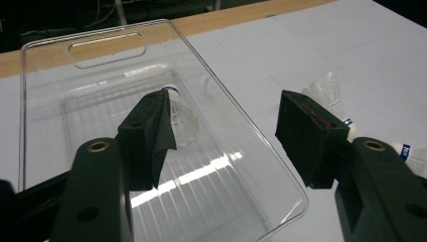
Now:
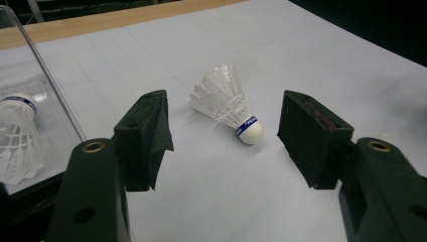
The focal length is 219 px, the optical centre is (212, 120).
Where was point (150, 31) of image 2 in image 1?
[245, 33]
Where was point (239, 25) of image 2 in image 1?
[324, 29]
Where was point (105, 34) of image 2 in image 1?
[209, 35]
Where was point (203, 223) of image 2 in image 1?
[308, 197]
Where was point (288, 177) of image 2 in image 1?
hidden
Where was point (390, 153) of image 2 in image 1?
on the gripper
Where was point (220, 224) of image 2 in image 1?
[321, 200]
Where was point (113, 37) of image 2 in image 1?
[216, 38]
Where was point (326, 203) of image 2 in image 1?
hidden
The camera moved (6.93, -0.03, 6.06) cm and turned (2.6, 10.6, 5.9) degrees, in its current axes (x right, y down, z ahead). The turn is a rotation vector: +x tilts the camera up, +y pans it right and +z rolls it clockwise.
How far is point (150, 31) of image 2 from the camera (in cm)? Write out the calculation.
In image 1: (245, 33)
Lens distortion: small
Corrected for the turn = (245, 33) rotated by (-2.6, -10.6, -5.9) degrees = (196, 44)
Shift in x = 196 − 150 = 46 px
Pixels from centre = 196 − 212 = -16 px
Depth = (focal length × move right − pixels from centre × move ahead) ÷ shift = (219 × 6.93 − (-16) × 6.06) ÷ 46 = (1517.67 − (-96.96)) ÷ 46 = 1614.63 ÷ 46 = 35.1 cm
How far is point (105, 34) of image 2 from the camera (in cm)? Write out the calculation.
In image 1: (209, 35)
Lens distortion: small
Corrected for the turn = (209, 35) rotated by (-2.6, -10.6, -5.9) degrees = (160, 47)
Shift in x = 160 − 105 = 55 px
Pixels from centre = 160 − 212 = -52 px
Depth = (focal length × move right − pixels from centre × move ahead) ÷ shift = (219 × 6.93 − (-52) × 6.06) ÷ 55 = (1517.67 − (-315.12)) ÷ 55 = 1832.79 ÷ 55 = 33.3 cm
